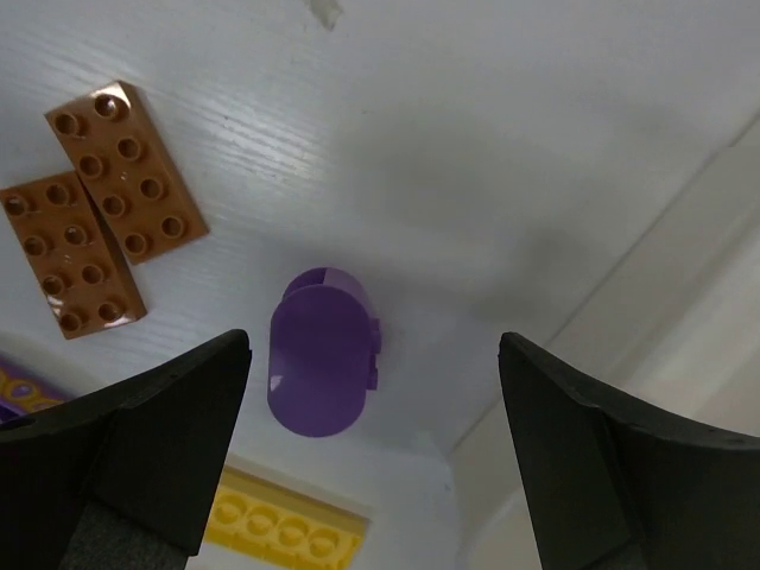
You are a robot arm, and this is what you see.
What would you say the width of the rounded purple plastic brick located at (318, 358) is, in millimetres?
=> roughly 42mm
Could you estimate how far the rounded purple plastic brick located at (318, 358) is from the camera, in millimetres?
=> roughly 176mm
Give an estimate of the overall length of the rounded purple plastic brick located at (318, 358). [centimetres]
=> roughly 6.8cm
